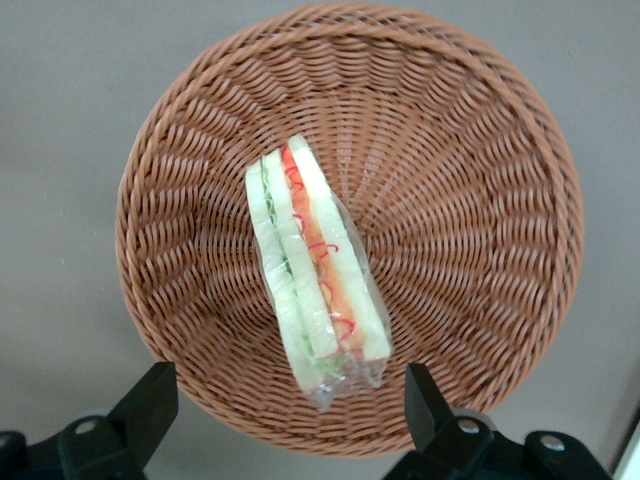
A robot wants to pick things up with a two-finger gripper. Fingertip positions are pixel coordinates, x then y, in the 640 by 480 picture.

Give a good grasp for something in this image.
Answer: [[252, 327], [394, 262]]

